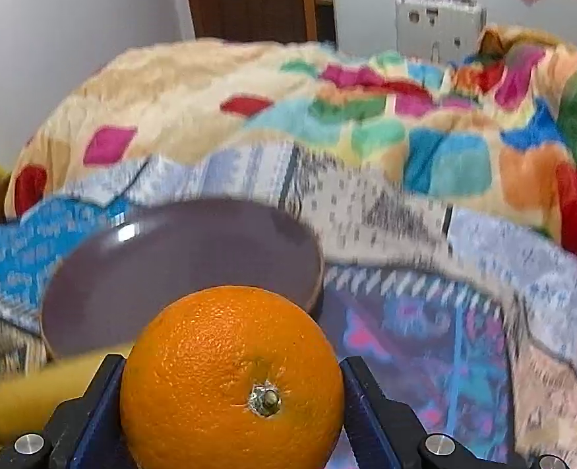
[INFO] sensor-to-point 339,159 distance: 20 in
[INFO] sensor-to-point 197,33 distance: 101 in
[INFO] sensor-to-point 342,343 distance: 9 in
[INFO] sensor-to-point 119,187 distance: 20 in
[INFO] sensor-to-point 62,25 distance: 59 in
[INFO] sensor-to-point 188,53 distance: 34 in
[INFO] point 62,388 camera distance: 6 in
